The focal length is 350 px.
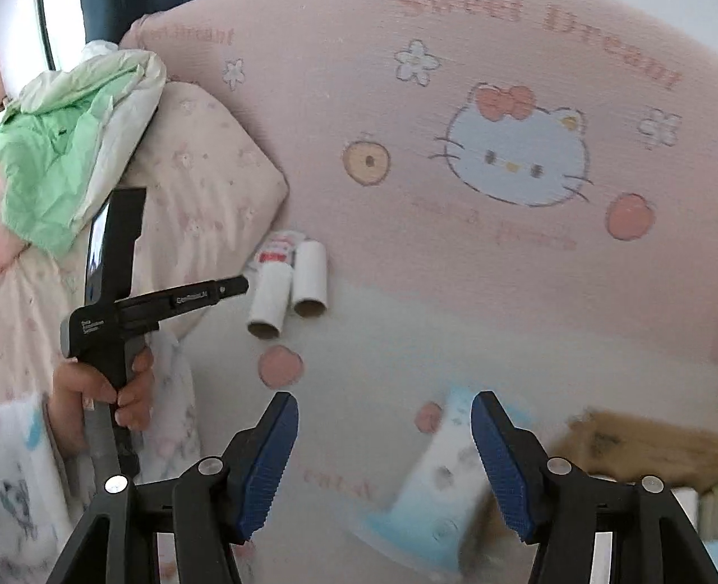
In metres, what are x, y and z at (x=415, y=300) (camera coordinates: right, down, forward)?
(0.076, 0.011, 0.454)

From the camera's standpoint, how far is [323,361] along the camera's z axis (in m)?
0.413

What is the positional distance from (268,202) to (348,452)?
0.379 m

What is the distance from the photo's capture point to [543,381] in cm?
36.5

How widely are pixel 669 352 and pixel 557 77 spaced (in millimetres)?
389

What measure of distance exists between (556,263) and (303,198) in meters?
0.372

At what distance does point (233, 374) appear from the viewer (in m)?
0.410

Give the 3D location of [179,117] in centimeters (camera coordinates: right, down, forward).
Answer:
(-29.4, -28.2, 44.8)

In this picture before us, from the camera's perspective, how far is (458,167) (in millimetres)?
388

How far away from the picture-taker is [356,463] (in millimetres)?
331

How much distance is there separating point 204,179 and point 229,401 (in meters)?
0.323

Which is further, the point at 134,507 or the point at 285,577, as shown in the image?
the point at 285,577

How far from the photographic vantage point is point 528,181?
35.8 cm

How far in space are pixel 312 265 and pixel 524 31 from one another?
16.28 inches

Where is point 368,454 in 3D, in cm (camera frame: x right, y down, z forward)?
(0.9, 17.2, 33.6)

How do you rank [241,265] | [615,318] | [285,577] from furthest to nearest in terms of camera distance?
[241,265]
[615,318]
[285,577]

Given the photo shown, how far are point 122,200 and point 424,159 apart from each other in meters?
0.338

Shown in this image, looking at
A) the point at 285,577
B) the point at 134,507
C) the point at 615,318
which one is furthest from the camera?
the point at 615,318

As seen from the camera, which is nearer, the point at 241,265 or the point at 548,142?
the point at 548,142

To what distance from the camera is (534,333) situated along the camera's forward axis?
1.325 ft

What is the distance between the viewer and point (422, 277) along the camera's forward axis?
458 millimetres

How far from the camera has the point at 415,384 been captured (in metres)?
0.383

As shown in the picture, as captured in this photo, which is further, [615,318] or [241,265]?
[241,265]
